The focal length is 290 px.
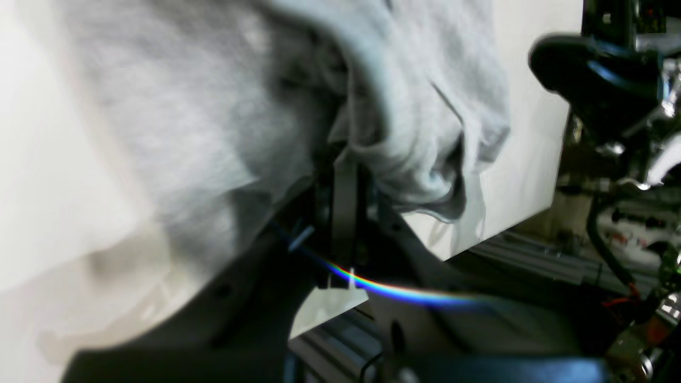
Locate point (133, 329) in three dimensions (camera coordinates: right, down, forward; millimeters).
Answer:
(-99, 63, 134)

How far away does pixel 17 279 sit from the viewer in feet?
0.342

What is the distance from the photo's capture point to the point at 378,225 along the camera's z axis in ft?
0.292

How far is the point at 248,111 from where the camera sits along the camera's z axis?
0.140m

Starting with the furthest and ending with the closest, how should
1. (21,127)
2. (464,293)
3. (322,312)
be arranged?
(322,312) → (21,127) → (464,293)

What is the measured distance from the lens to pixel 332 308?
0.219 meters

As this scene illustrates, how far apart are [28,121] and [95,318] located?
0.271 ft

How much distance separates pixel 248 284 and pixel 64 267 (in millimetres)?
101

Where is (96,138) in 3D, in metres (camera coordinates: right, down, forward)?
(-0.098, -0.022, 0.112)

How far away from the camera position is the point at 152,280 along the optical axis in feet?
0.441

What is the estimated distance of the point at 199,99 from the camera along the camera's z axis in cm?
12.8

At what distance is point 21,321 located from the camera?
10.8 centimetres

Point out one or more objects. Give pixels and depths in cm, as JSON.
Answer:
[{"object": "T-shirt", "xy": [224, 107], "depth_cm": 13.4}]

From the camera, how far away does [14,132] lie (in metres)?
0.096

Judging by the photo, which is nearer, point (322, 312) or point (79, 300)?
point (79, 300)

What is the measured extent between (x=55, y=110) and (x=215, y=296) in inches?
3.99

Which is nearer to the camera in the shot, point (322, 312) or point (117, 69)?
point (117, 69)
